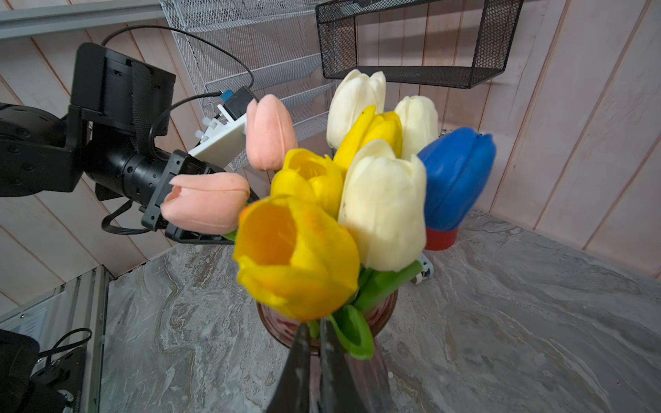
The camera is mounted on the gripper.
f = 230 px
Question: Checking alignment with the orange-tinged yellow artificial tulip at column 373, row 126: does the arm go left or right?
Answer: right

Question: Say whether the arm needs to shift left or right to align with the pink tulip at column 269, row 128.
Answer: left

Question: Seen from my wrist camera, is the yellow flower at column 320, row 177 above or below my line, and how far, in centimeters?
Answer: up 5.3 centimeters

Question: Where does the pink tulip at column 269, row 128 lie vertically with respect to the gripper's line of approach, according to the wrist camera, in centimeters?
Answer: up 6.2 centimeters

